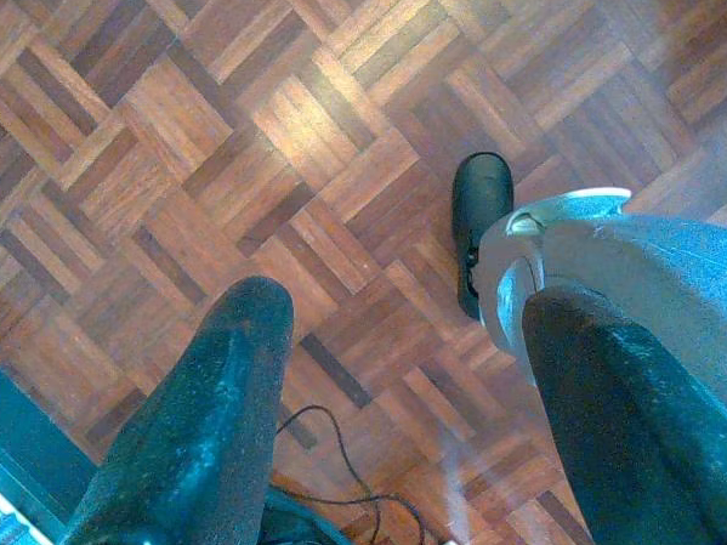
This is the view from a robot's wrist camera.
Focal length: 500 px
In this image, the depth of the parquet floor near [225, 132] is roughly 64 centimetres.
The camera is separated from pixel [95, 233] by 69 centimetres.
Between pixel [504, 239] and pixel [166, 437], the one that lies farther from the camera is pixel [504, 239].
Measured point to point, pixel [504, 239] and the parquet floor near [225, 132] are 45 centimetres apart.
